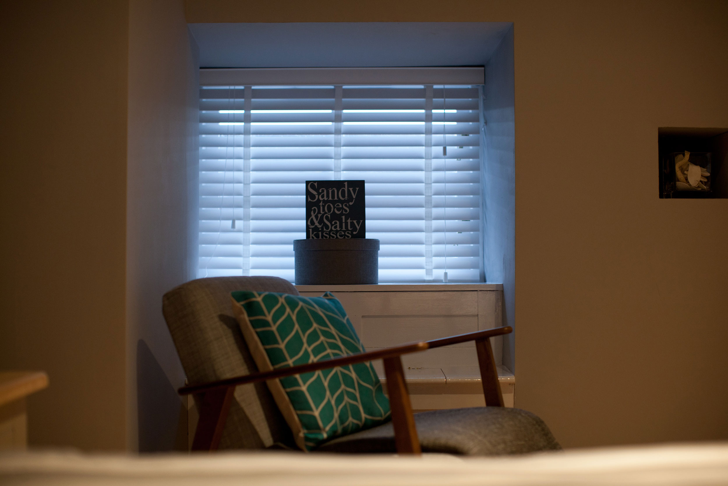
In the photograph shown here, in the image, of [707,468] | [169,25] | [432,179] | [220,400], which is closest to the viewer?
[707,468]

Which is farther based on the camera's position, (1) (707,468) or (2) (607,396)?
(2) (607,396)

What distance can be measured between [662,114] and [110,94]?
2.09 m

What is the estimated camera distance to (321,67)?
2.71 meters

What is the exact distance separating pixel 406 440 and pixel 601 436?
137cm

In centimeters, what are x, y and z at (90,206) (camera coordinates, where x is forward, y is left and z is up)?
(161, 82, 11)

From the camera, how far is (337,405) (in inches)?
57.1

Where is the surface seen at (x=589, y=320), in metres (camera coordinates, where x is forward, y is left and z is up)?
(2.18, -0.91, -0.31)

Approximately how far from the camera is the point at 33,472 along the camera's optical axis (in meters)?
0.55

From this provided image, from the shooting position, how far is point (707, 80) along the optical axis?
2.25 meters

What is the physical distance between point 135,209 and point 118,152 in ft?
0.60

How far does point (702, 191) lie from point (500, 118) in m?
0.93

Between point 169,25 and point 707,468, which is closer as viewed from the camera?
point 707,468

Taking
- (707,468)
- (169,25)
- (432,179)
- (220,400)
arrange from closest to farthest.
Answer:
(707,468), (220,400), (169,25), (432,179)

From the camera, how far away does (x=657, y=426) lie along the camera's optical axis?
7.10 ft

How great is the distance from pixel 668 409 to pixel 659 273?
0.55 meters

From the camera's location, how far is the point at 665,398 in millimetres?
2172

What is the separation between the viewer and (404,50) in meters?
2.52

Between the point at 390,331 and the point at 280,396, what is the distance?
1009mm

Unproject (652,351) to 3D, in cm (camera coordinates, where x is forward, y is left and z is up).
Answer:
(218, -117, -44)

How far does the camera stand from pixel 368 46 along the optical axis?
8.15ft

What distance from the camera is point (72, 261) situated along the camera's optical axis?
5.25ft

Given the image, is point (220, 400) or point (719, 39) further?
point (719, 39)
